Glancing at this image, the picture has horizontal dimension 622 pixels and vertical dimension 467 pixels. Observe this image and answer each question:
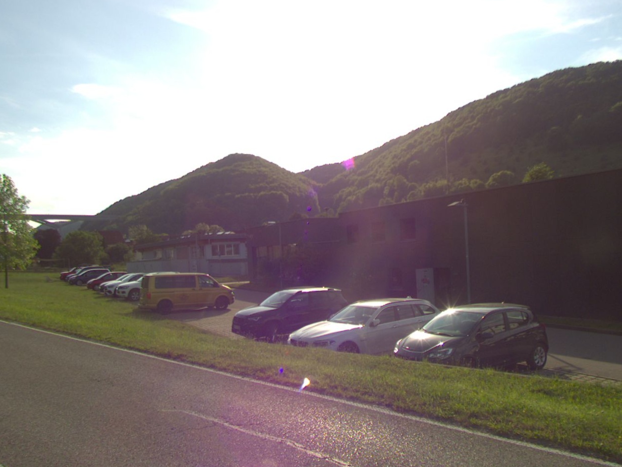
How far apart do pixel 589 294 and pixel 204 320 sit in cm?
1619

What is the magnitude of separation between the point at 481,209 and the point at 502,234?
165 centimetres

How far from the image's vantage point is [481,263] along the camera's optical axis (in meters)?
23.9

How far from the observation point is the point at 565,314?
20558 millimetres

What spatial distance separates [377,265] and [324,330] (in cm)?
1836

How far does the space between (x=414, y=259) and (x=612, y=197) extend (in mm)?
10710

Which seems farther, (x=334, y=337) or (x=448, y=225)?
(x=448, y=225)

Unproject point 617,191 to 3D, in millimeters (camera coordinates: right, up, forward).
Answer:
(11448, 1516, 18895)

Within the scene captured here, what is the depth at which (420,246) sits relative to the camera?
27.2m

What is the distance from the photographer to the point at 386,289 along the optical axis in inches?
1174

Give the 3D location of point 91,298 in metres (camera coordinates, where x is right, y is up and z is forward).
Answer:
(-15.51, -4.45, 34.44)

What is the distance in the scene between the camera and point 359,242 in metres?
34.0

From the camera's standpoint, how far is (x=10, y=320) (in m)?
12.7

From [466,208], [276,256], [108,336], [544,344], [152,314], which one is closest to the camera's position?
[108,336]

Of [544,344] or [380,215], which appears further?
[380,215]

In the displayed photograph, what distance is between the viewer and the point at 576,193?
66.2ft

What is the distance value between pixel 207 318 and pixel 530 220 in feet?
49.6

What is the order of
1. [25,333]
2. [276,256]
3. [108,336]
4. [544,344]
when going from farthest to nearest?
[276,256] → [544,344] → [25,333] → [108,336]

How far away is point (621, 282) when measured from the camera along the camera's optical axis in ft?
61.7

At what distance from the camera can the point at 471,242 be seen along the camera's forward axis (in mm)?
24456

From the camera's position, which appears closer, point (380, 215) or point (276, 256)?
point (380, 215)

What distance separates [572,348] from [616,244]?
677cm

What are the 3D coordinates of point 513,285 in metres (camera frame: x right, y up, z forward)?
(9.17, -2.30, 22.62)
